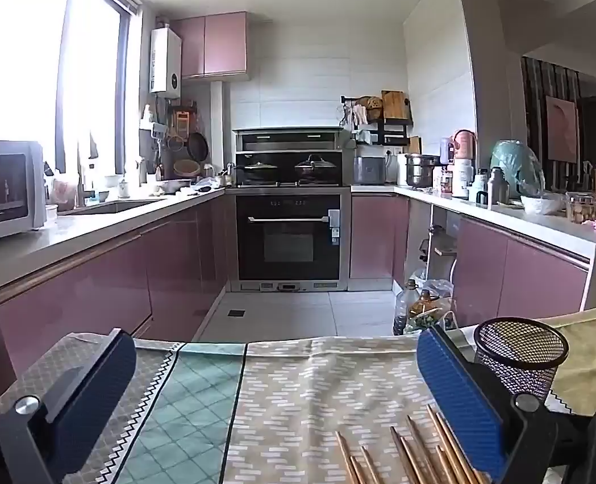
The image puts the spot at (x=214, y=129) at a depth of 9.4 ft.
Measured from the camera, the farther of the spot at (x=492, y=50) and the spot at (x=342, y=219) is the spot at (x=342, y=219).
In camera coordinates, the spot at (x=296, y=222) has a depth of 8.3 ft.
